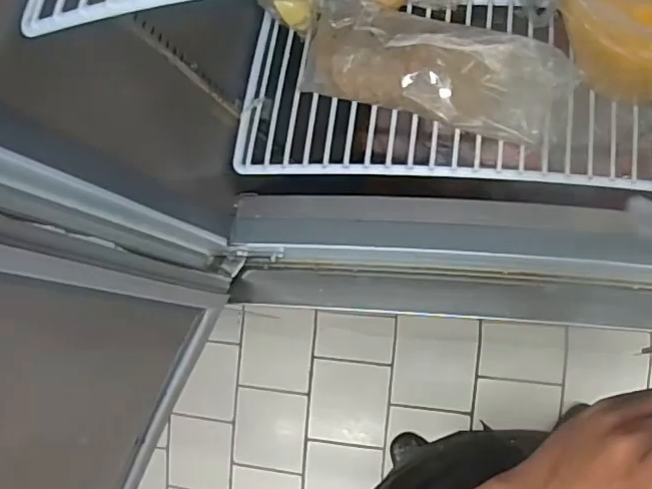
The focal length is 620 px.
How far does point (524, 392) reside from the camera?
1.275 metres

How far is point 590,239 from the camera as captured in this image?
21.63 inches

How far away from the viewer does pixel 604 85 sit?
486 millimetres

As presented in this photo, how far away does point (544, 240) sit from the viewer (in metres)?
0.569

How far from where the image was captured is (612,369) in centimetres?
122.5

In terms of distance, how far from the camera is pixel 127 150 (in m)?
0.469

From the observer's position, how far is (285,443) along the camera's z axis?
4.649 feet

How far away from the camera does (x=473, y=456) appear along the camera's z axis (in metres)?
0.485
